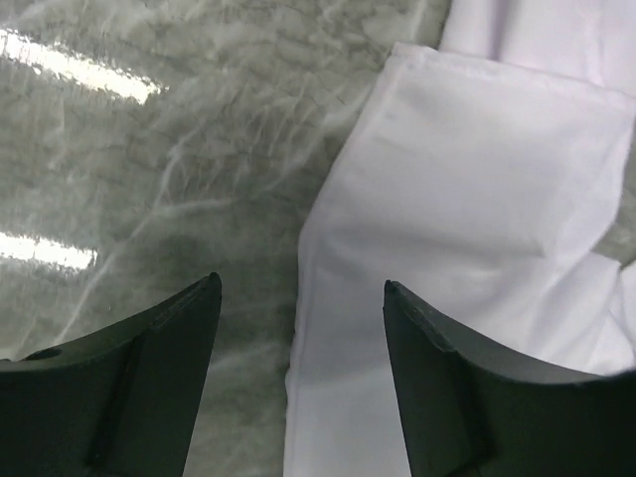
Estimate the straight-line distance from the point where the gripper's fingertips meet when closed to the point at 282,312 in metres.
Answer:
0.029

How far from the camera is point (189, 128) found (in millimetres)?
140

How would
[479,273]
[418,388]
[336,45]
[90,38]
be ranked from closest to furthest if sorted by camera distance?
[418,388] → [90,38] → [336,45] → [479,273]

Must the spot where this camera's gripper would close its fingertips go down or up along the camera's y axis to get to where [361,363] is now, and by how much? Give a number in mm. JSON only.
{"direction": "down", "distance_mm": 44}

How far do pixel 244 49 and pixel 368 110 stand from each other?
0.176 ft

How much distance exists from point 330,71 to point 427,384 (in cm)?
11.9

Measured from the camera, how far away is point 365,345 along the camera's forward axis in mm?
193

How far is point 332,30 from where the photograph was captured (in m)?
0.148

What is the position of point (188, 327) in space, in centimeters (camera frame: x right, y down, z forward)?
(-3.8, 2.5, 11.4)

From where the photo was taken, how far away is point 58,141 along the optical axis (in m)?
0.127

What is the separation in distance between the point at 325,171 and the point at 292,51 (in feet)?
0.155

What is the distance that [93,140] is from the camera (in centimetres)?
13.1

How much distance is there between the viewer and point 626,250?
0.806 ft

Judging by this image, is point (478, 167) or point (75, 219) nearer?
point (75, 219)

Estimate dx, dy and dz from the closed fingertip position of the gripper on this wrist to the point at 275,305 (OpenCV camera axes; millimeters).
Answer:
(-12, 11, 21)

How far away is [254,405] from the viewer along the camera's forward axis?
0.181m

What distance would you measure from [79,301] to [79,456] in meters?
0.089

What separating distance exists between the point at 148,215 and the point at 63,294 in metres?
0.042

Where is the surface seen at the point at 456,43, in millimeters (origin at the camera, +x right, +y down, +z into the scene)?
(56, -80, 155)

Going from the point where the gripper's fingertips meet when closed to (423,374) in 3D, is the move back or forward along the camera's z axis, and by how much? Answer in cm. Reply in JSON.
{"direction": "back", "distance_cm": 5.4}

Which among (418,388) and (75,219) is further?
(75,219)

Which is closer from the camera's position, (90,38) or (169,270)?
(90,38)

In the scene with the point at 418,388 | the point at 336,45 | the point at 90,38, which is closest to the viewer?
the point at 418,388

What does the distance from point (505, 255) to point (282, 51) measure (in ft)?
0.406

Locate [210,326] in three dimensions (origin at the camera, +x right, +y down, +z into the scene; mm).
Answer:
(-37, 30, 136)

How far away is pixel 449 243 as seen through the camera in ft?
0.544

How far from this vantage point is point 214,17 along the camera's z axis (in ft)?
0.438
